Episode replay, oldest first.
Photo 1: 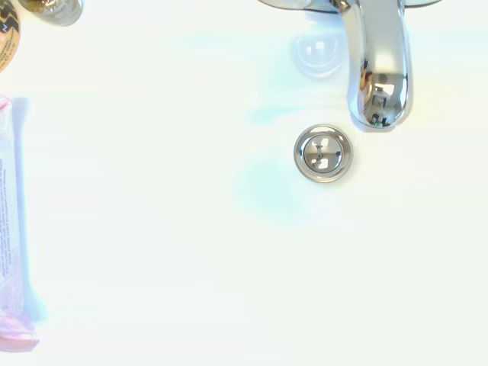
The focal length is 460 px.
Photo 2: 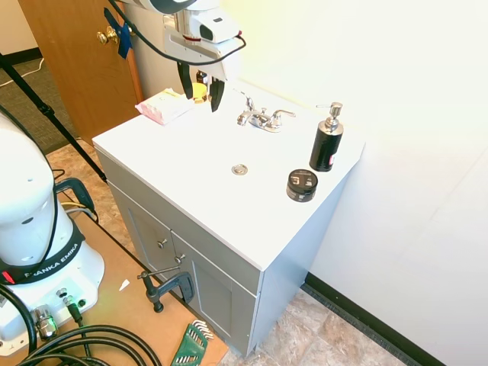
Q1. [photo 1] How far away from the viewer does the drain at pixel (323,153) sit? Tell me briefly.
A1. 19.5 inches.

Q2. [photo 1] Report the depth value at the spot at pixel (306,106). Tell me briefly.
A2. Roughly 20.0 inches from the viewpoint.

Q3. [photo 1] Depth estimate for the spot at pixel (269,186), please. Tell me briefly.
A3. 19.7 inches, roughly.

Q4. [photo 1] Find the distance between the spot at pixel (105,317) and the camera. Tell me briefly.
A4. Depth: 19.4 inches.

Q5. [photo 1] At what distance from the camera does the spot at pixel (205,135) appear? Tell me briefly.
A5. The depth is 20.0 inches.

